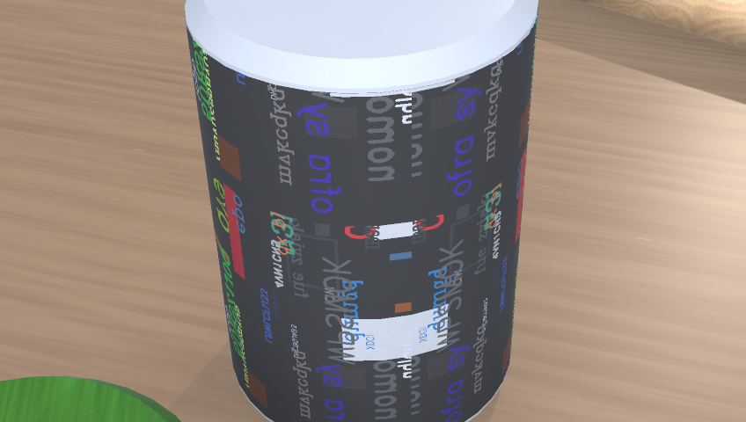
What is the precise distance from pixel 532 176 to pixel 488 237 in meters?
0.124

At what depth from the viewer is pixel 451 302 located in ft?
0.805

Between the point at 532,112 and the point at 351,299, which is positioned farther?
the point at 532,112

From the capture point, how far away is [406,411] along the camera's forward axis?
0.261m

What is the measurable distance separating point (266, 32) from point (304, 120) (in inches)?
0.74

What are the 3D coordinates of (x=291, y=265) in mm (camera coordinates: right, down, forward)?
(-17, 12, 237)

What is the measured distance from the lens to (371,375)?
252 millimetres

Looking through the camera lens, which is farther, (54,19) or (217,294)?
(54,19)

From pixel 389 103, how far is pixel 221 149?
43 mm

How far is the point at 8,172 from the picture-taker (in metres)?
0.369

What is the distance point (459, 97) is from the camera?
8.38 inches

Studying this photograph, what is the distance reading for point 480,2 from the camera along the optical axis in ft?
0.731

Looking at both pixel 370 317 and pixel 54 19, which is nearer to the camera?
pixel 370 317

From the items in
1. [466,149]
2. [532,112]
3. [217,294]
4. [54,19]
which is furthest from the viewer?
[54,19]

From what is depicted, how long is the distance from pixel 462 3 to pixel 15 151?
21.0 centimetres

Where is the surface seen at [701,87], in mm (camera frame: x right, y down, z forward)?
(119, -45, 402)

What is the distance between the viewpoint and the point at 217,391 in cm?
29.0

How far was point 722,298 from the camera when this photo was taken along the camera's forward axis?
1.031ft

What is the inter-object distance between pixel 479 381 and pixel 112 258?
0.125 m

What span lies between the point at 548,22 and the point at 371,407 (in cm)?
23.1

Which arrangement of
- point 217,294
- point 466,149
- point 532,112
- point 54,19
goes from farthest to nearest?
point 54,19 → point 532,112 → point 217,294 → point 466,149

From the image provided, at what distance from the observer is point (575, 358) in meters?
0.297

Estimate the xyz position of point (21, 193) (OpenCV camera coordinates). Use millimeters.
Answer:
(-113, -6, 360)
